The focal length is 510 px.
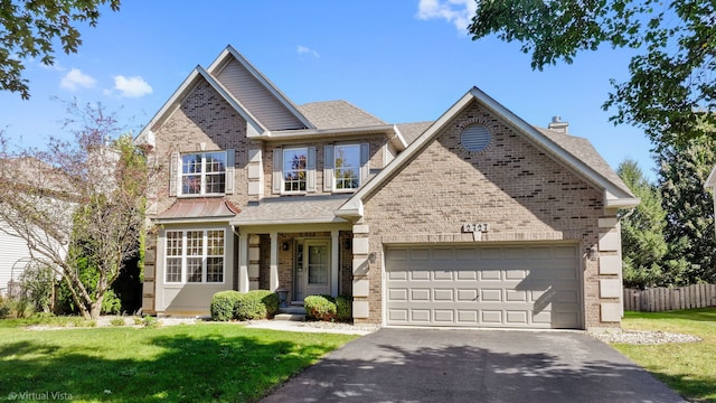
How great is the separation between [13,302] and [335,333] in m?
12.7

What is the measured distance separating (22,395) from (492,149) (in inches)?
462

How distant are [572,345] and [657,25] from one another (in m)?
6.67

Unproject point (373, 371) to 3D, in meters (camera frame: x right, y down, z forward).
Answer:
(0.26, 2.93, 8.88)

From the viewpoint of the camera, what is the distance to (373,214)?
588 inches

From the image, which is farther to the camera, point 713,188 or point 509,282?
point 713,188

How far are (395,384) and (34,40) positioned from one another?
690 centimetres

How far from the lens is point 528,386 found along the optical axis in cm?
786

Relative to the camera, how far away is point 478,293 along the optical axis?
14.1 meters

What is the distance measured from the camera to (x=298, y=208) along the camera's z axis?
1770 cm

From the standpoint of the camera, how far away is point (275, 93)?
63.1 ft

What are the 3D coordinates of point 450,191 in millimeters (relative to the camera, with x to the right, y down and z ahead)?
(2588, -267, 14375)

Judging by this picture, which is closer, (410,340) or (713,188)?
(410,340)

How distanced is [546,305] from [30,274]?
1798cm

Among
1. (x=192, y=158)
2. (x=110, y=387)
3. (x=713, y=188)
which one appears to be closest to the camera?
(x=110, y=387)

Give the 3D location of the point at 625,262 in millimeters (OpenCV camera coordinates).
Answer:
(13410, 3051, 25656)

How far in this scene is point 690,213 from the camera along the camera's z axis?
29.3 meters

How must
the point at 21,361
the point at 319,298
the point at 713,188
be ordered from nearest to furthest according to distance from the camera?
the point at 21,361
the point at 319,298
the point at 713,188

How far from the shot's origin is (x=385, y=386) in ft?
25.9

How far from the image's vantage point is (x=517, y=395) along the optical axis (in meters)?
7.40

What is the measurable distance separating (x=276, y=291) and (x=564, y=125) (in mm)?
13281

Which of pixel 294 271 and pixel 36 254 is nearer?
pixel 294 271

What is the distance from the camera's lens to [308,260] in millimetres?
18281
